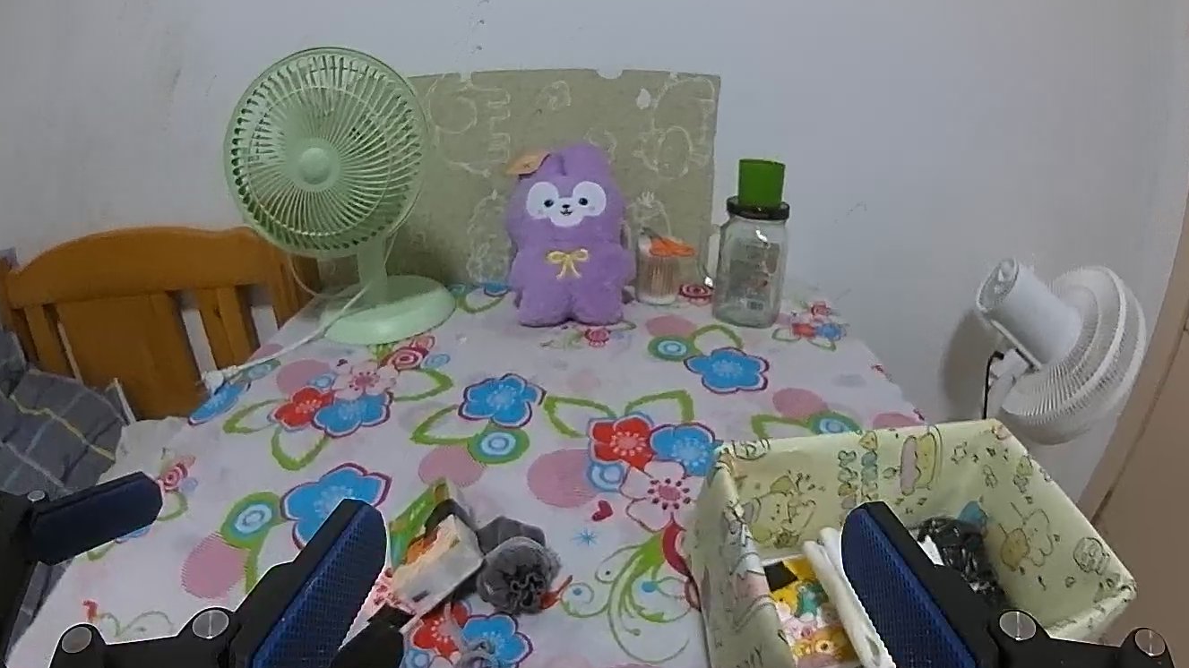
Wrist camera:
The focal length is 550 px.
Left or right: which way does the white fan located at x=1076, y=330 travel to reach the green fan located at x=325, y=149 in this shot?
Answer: left
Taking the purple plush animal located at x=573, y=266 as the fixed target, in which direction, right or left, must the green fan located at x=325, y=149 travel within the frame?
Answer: right
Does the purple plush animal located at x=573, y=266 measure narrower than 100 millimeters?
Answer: no
